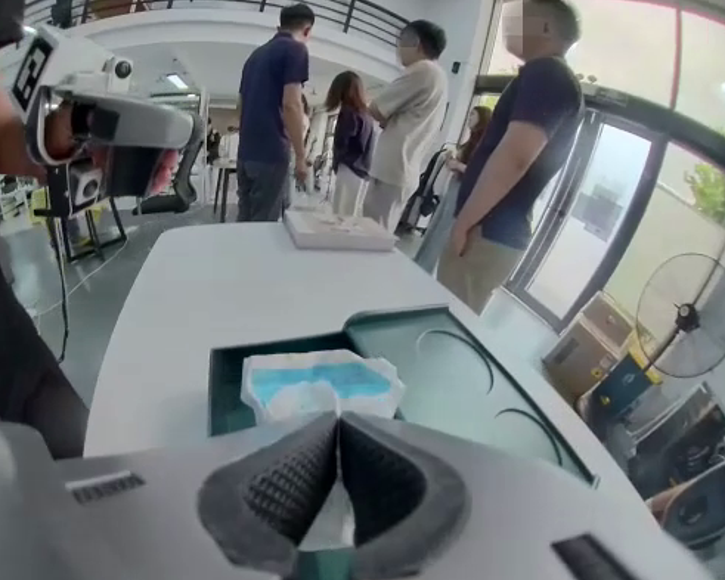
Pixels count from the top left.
Input: Which is the more distant of point (149,297) and point (415,359)?
A. point (415,359)
B. point (149,297)
Output: B
Input: the box at (464,371) vs point (483,275), which is further away
A. the box at (464,371)
B. point (483,275)
Output: B
Input: Point (498,415): more than 2.6 inches from the lens or not?
A. No
B. Yes
Output: B
Input: Depth to point (499,185), please.
A. 10.9 inches
B. 5.9 inches
C. 19.9 inches
Output: C
Input: distance point (146,334) and the box at (464,371)
A. 13.7 inches
B. 8.7 inches
Output: A
